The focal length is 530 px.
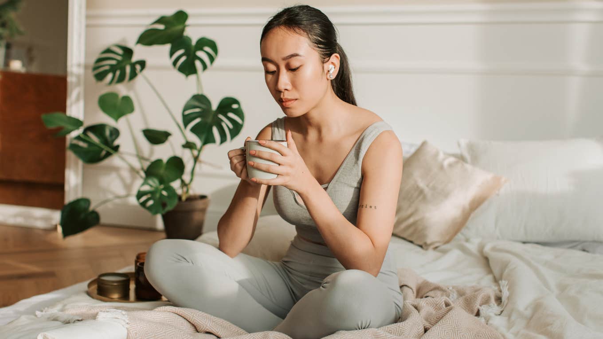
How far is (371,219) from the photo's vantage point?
1146 mm

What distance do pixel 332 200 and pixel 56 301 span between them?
0.96 meters

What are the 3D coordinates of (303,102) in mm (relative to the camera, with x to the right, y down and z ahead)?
(4, -150, 1188)

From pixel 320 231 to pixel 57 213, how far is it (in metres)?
2.61

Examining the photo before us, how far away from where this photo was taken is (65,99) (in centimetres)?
407

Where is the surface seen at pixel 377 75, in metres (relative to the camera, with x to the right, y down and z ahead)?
(0.40, -0.50, 2.80)

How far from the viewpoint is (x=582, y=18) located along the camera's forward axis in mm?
2504

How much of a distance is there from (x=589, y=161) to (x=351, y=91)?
120cm

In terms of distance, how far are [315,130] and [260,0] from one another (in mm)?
1871

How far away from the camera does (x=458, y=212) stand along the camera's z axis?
2.07 m

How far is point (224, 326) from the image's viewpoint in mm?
1130

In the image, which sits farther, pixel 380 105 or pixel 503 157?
pixel 380 105

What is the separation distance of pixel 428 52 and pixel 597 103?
0.84 m

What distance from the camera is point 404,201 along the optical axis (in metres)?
2.16

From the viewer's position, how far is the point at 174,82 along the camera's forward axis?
315cm

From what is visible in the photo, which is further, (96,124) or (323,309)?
(96,124)

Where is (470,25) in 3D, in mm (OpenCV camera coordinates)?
(844, -721, 2650)

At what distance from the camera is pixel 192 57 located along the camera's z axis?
264 cm

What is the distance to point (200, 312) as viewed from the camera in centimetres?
115

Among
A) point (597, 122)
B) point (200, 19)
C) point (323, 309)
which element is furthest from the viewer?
point (200, 19)

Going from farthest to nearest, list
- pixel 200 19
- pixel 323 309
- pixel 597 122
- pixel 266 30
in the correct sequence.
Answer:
pixel 200 19 → pixel 597 122 → pixel 266 30 → pixel 323 309

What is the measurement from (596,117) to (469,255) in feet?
3.86

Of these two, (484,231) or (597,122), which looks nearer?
(484,231)
